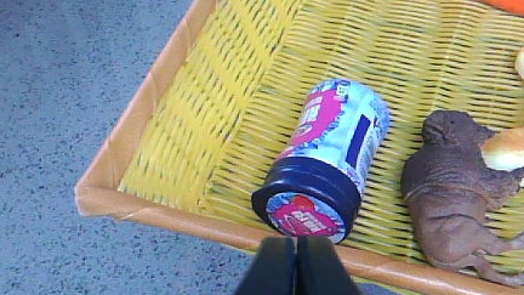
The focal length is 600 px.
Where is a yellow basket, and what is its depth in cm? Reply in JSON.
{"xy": [189, 39], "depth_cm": 30.8}
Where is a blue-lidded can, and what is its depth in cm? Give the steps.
Position in the image: (323, 163)
Opposite edges: (290, 141), (364, 181)
Apparent size = sqrt((364 - 290)**2 + (181 - 141)**2) = 84 px
Physical size ~ 4.0 cm
Depth = focal length * physical size / apparent size = 600 * 4.0 / 84 = 28.6 cm
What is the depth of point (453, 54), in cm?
39.9
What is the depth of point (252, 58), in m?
0.367
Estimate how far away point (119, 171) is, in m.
0.256
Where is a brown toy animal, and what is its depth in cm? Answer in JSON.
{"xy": [462, 193], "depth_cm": 29.5}
